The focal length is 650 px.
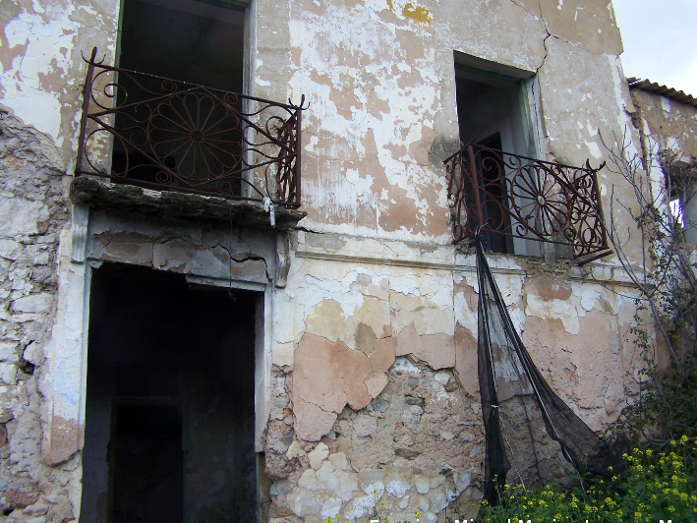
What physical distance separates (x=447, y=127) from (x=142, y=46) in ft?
13.7

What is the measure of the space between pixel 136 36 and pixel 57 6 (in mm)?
2889

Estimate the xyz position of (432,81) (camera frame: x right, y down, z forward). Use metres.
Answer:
(0.83, -1.78, 6.34)

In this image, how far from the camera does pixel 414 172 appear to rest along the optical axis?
5.99 meters

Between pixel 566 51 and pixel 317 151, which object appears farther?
pixel 566 51

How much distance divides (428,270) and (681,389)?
2590mm

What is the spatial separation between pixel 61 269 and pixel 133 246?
509 mm

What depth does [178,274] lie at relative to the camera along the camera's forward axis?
5.08 metres

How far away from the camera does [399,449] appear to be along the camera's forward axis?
523 cm

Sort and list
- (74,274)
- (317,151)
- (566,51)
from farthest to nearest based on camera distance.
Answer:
(566,51) → (317,151) → (74,274)

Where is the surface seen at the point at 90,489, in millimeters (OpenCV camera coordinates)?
(-2619, 2314, 6632)

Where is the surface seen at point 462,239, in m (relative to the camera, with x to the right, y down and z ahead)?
(1.03, -0.20, 5.84)

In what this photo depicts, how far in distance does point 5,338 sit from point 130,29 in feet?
15.1

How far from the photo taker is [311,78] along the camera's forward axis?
18.9 feet

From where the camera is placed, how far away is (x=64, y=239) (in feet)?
14.8

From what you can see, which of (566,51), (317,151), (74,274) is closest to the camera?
(74,274)

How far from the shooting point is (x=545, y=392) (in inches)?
198

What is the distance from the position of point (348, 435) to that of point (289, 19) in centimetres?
367

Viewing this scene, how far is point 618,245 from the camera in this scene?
6.75 metres

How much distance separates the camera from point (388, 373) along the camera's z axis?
5.37m

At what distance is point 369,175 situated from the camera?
5.77 metres

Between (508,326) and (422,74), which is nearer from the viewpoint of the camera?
(508,326)
